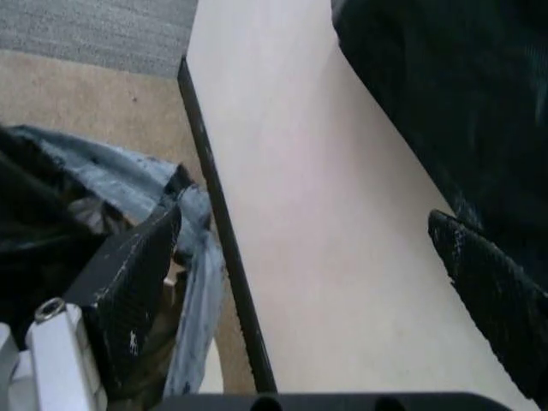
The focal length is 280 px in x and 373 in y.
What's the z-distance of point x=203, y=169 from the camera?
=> About 63.4 cm from the camera.
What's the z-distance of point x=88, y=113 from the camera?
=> About 57.1 cm from the camera.
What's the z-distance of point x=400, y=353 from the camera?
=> About 26.3 cm from the camera.
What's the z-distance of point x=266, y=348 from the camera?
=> About 46.8 cm from the camera.
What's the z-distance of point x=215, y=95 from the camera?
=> About 59.1 cm from the camera.
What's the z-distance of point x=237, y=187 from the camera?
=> About 52.6 cm from the camera.
